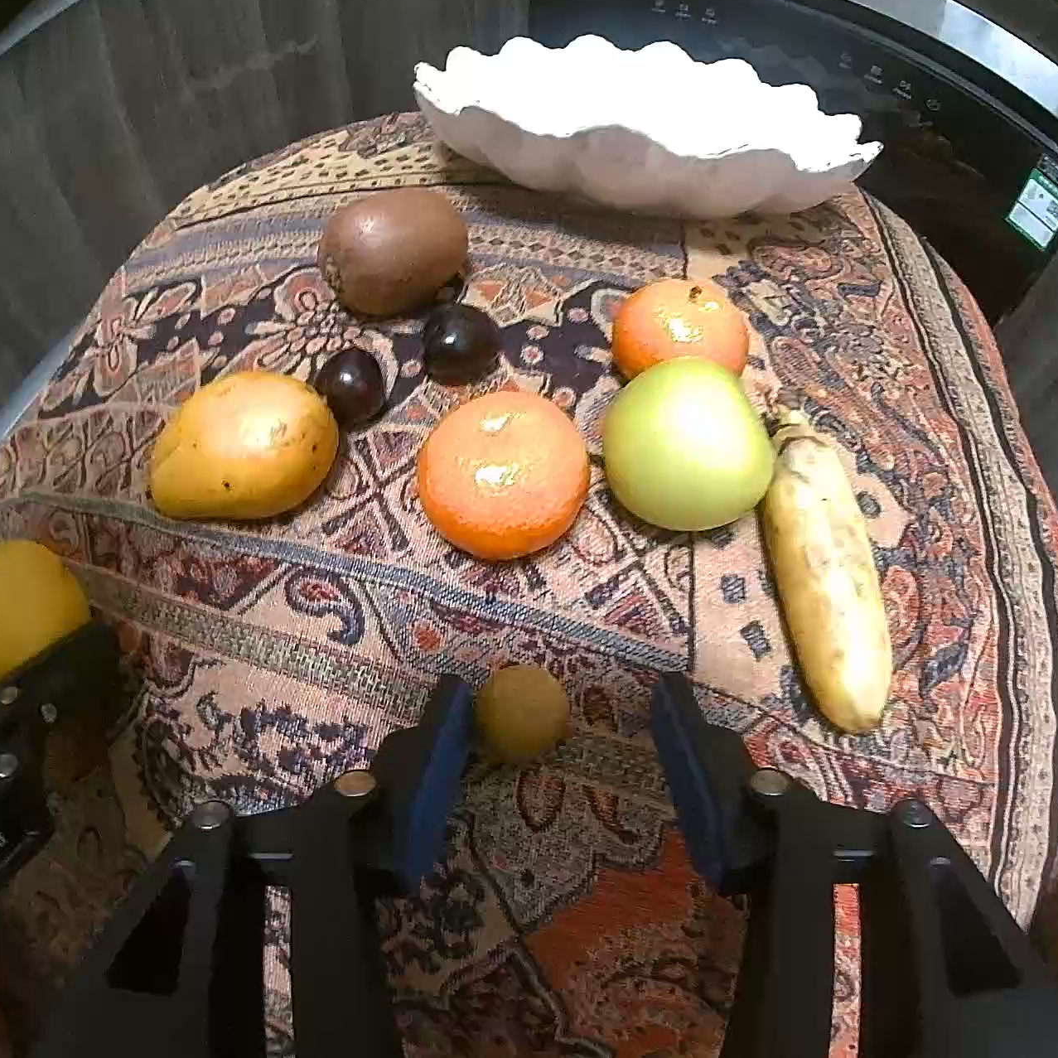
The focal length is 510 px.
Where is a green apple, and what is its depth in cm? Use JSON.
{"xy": [688, 454], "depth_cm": 12.3}
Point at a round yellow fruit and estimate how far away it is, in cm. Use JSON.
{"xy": [522, 712], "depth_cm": 11.1}
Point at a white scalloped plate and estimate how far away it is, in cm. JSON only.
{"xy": [651, 128], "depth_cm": 14.8}
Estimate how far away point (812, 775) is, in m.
0.120
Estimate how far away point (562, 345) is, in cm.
18.4
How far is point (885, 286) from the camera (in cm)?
22.0
